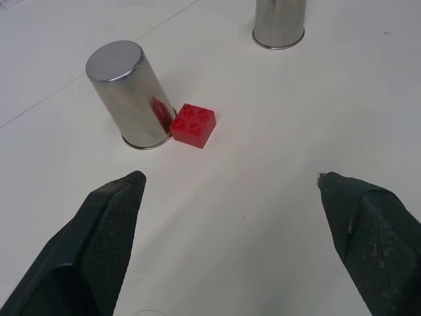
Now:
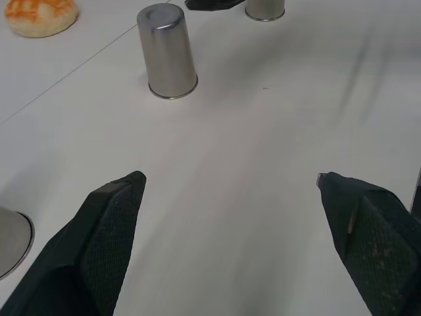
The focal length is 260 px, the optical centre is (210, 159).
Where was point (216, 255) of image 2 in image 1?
[313, 174]
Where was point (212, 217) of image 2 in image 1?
[313, 143]
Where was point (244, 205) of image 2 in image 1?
[347, 138]
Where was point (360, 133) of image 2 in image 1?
out of view
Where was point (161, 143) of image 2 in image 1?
[270, 75]
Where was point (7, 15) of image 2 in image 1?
out of view
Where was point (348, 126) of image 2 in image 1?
out of view
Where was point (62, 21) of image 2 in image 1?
out of view
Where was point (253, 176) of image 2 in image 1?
[360, 114]
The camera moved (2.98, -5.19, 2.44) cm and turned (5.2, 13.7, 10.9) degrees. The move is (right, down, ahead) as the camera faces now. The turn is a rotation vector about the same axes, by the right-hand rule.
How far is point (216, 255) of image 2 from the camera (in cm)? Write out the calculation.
In image 1: (313, 174)
Lens distortion: small
Corrected for the turn = (313, 174) rotated by (-5.2, -13.7, -10.9) degrees = (250, 183)
Shift in y = 183 − 255 = -72 px
Pixels from centre = 183 − 159 = 24 px
Depth = (focal length × move down − pixels from centre × move ahead) / shift = (260 × (-5.19) − 24 × 2.44) / (-72) = (-1349.4 − 58.56) / (-72) = -1407.96 / (-72) = 19.6 cm
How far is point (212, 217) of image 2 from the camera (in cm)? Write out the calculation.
In image 1: (313, 143)
Lens distortion: small
Corrected for the turn = (313, 143) rotated by (-5.2, -13.7, -10.9) degrees = (244, 155)
Shift in y = 155 − 217 = -62 px
Pixels from centre = 155 − 159 = -4 px
Depth = (focal length × move down − pixels from centre × move ahead) / shift = (260 × (-5.19) − (-4) × 2.44) / (-62) = (-1349.4 − (-9.76)) / (-62) = -1339.64 / (-62) = 21.6 cm
